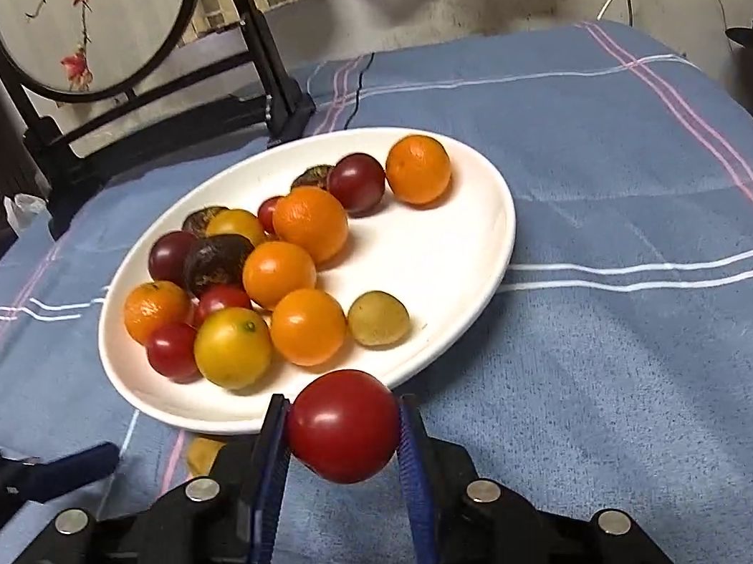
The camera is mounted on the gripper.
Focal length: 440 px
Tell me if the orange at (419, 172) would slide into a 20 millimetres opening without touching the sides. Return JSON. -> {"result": false}
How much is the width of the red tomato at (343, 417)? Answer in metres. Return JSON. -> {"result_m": 0.030}
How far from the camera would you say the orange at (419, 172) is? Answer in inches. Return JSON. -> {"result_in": 10.1}
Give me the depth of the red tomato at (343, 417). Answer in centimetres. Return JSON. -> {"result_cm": 10.7}
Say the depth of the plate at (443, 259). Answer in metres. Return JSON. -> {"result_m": 0.234}
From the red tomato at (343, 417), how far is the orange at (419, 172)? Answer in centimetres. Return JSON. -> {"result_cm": 18.9}
